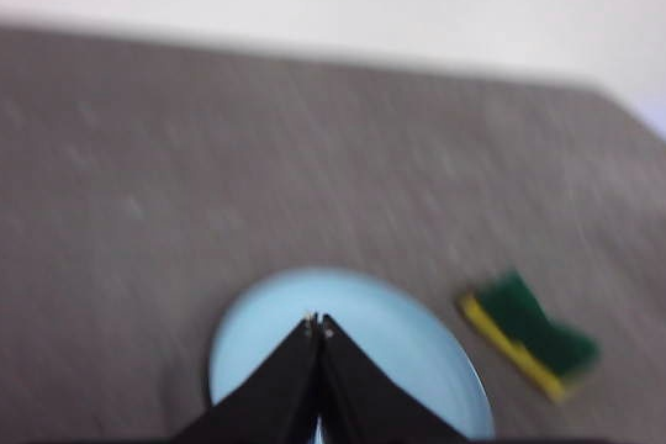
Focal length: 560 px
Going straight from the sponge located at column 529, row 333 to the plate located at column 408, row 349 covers 11.7 cm.
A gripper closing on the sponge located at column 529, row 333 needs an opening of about 5.1 cm.
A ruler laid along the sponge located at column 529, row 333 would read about 11.4 cm.
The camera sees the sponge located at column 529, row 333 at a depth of 48.4 cm.
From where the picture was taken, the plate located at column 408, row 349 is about 44.4 cm away.
